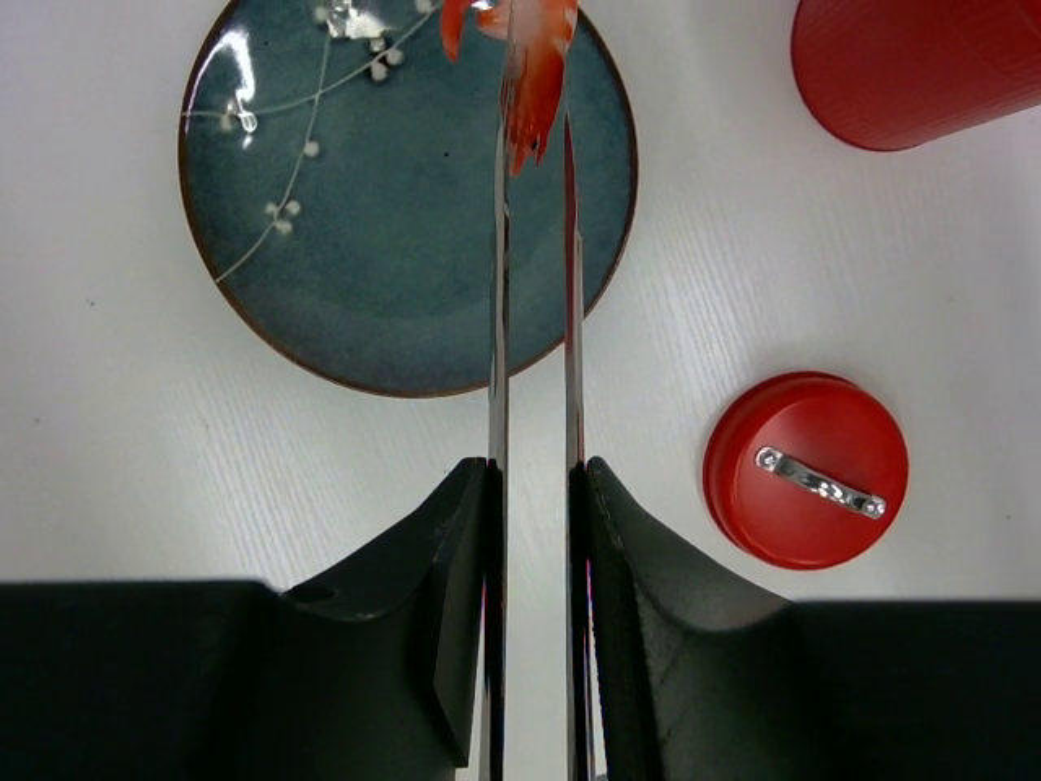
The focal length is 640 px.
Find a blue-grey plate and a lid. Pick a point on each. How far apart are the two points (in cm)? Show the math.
Blue-grey plate: at (337, 202), depth ≈ 31.0 cm
Lid: at (804, 475), depth ≈ 32.1 cm
Offset in the image plane ≈ 27.0 cm
Depth offset = 32.1 - 31.0 = 1.1 cm
Straight-line distance = sqrt(offset in the image plane^2 + depth offset^2) = sqrt(27.0^2 + 1.1^2) = 27.0 cm
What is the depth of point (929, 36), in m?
0.23
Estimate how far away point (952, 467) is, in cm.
35.9
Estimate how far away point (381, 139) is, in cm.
30.6
